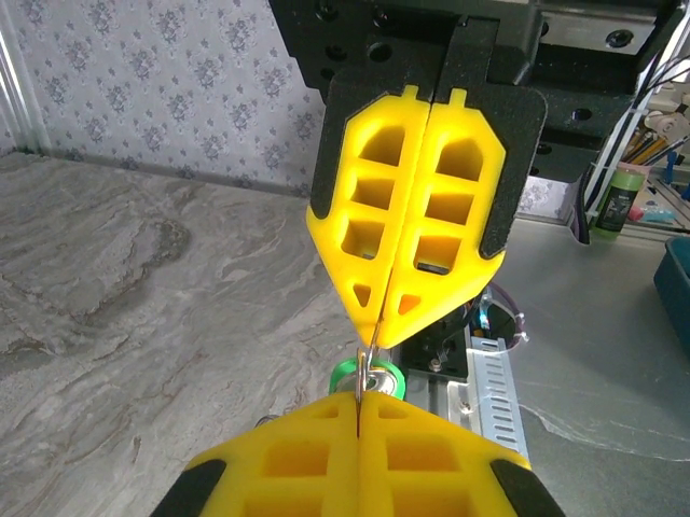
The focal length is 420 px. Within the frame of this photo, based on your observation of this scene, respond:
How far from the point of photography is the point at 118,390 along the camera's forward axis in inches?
14.97

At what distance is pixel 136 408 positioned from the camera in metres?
0.367

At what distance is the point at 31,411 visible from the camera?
35.4cm

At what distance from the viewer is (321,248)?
0.357 feet

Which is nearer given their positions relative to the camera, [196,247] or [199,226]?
[196,247]

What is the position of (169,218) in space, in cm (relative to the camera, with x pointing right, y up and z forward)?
(-26.7, 6.1, 62.4)

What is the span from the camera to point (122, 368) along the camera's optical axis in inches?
15.73

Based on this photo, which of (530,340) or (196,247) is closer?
(530,340)

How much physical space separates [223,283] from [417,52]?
0.453 metres

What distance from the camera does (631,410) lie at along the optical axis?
41.8 centimetres

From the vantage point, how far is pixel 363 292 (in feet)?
0.358

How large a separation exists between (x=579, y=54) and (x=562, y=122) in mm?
21

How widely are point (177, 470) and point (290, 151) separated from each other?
0.567 meters

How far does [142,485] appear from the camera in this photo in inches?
12.46

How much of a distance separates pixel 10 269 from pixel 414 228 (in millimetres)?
574

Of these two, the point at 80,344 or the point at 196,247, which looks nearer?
the point at 80,344

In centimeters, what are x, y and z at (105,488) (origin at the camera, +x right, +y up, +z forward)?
(-18.3, -17.1, 31.2)
